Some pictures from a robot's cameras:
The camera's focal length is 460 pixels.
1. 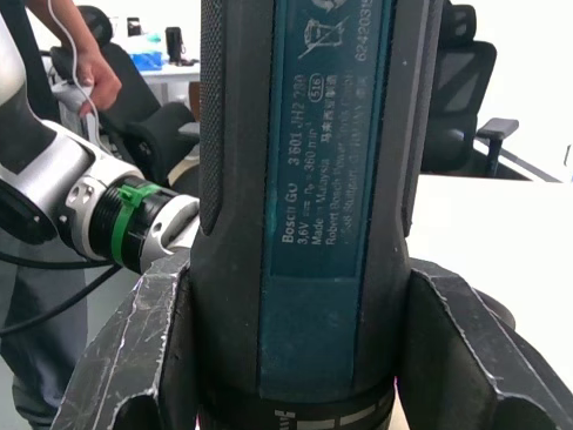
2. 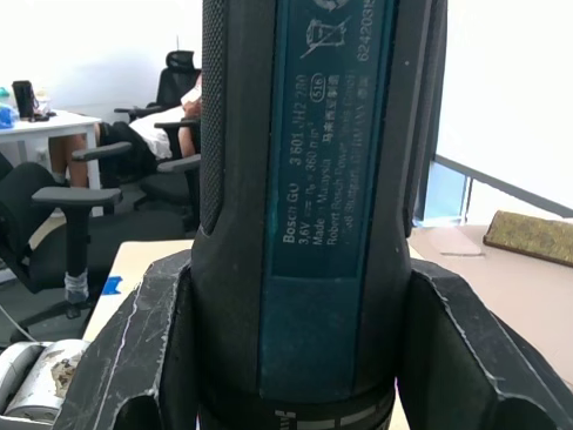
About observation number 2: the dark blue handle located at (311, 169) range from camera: 6.3 centimeters
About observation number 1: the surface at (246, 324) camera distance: 7.2 centimeters
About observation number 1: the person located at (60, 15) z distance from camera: 77.5 centimeters
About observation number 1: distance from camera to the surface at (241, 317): 7.2 centimeters
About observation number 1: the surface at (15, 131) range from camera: 25.1 centimeters
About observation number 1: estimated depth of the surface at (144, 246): 25.0 centimeters
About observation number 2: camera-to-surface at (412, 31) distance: 6.1 centimeters
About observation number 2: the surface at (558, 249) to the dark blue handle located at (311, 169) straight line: 62.6 centimeters
